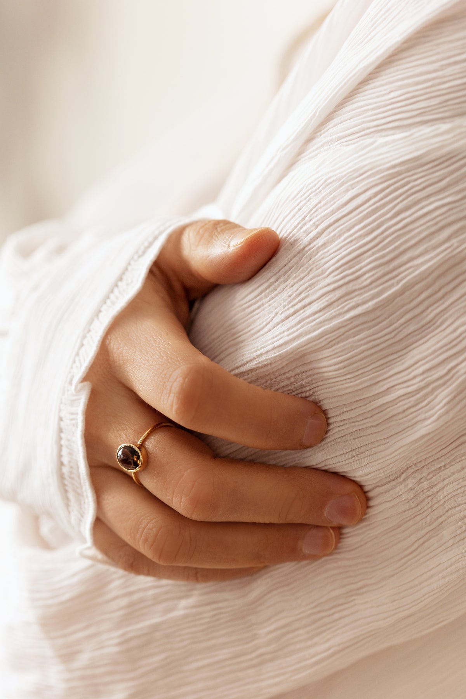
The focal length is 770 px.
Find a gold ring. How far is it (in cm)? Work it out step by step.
Position in the image: (136, 454)
Opposite edges: (124, 470), (159, 422)
Apparent size = √((159 − 124)² + (470 − 422)²) = 59 px
Physical size ≈ 1.8 cm
Distance = focal length × physical size / apparent size = 770 × 1.8 / 59 = 23.5 cm
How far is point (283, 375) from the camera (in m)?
0.219
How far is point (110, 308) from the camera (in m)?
0.243
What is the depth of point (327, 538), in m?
0.227
